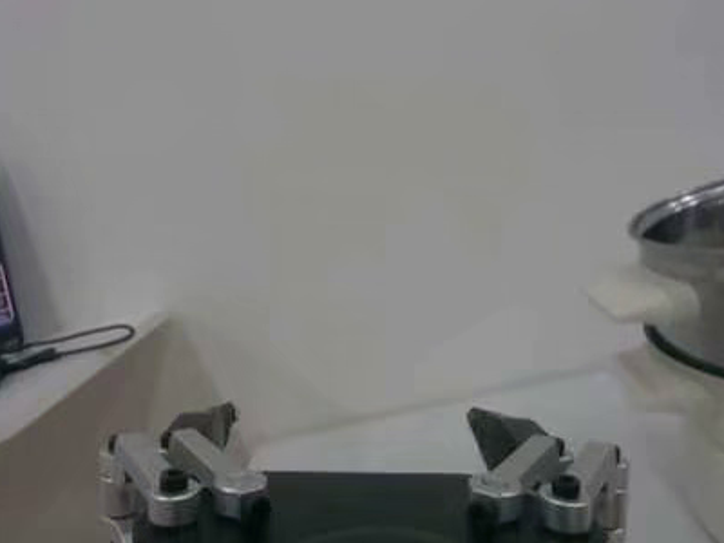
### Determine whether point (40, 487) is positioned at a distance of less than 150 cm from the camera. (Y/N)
Y

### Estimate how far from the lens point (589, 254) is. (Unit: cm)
70.5 cm, roughly.

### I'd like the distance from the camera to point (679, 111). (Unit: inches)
I'd say 26.4 in.

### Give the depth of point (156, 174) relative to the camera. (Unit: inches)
28.4 in, roughly.

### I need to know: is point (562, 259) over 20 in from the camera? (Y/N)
Y

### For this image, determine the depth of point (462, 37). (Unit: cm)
67.3 cm from the camera.

